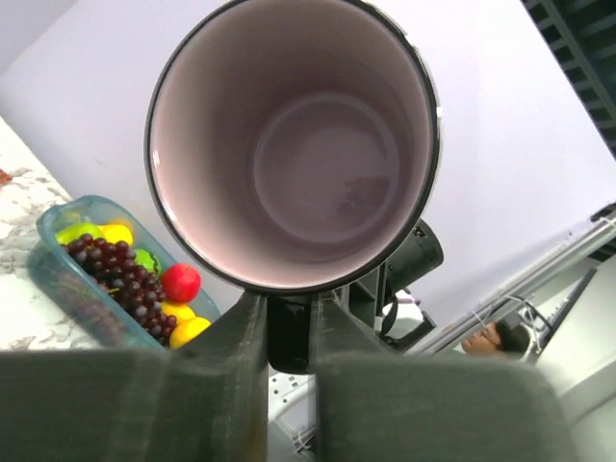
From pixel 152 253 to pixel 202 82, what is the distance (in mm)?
694

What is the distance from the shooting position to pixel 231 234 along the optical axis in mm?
135

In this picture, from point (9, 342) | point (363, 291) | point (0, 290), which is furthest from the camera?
point (0, 290)

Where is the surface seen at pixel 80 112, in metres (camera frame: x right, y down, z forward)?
(-0.489, -0.262, 0.791)

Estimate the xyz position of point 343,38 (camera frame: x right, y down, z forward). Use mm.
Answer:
(10, -60, 114)

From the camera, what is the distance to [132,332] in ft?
1.95

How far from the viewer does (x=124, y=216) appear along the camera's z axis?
0.74 meters

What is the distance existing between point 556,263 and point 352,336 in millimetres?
871

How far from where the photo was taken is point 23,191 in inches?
26.26

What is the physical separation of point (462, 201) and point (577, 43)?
193.5cm

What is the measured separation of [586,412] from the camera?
8.285 feet

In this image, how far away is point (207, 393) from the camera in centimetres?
4.6

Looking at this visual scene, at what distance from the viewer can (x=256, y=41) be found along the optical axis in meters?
0.12

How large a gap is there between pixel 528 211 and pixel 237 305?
0.85 meters

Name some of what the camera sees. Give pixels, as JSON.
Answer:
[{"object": "dark handle", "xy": [289, 337]}]

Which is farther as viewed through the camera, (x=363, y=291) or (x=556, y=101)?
(x=556, y=101)

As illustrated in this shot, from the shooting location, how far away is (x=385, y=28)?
0.321ft

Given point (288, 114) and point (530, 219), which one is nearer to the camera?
point (288, 114)
